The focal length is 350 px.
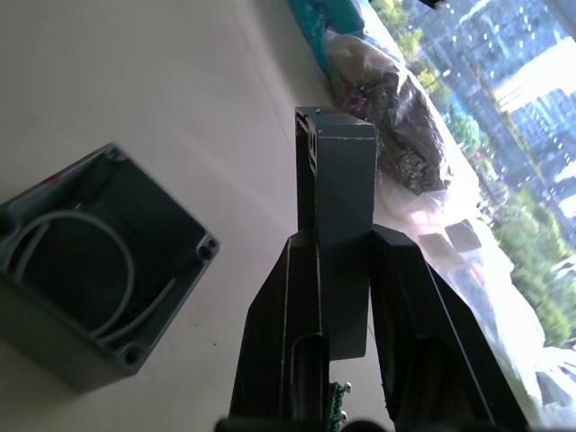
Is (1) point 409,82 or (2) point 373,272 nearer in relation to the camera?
(2) point 373,272

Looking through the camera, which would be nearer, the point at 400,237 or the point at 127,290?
the point at 400,237

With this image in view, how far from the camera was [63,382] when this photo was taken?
13.4 cm

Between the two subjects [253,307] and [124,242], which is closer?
[253,307]

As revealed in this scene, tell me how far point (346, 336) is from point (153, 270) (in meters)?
0.11

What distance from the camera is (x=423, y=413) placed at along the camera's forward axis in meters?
0.06

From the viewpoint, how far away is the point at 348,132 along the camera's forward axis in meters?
0.09

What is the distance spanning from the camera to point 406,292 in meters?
0.07

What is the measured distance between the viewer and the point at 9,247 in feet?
0.41

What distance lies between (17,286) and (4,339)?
4.2 centimetres

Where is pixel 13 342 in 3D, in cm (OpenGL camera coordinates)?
(-10.0, -4.7, -12.5)

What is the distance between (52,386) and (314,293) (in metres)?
0.13

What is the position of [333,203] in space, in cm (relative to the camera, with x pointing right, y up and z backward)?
(1.1, 0.3, -8.9)

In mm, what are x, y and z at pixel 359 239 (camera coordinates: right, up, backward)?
(18, -7, -91)

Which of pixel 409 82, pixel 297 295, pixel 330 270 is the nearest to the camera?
pixel 297 295

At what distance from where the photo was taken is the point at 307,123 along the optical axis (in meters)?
0.11

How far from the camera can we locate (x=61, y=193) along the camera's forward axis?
141 mm

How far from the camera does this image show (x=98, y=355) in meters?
0.11

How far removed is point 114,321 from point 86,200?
58mm

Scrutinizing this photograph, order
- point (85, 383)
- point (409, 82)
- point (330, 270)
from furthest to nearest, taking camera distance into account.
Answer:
point (409, 82)
point (85, 383)
point (330, 270)

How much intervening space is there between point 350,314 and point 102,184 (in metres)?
0.12

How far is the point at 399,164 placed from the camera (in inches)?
16.77

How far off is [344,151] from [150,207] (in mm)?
109
